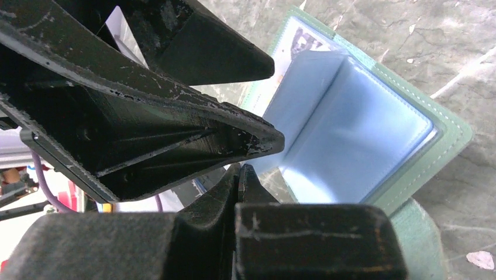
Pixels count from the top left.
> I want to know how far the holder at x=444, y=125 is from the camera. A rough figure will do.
0.13 m
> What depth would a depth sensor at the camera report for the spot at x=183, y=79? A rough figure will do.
0.16 m
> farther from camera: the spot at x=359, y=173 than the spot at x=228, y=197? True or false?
true
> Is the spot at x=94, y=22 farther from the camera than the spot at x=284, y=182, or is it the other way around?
the spot at x=284, y=182
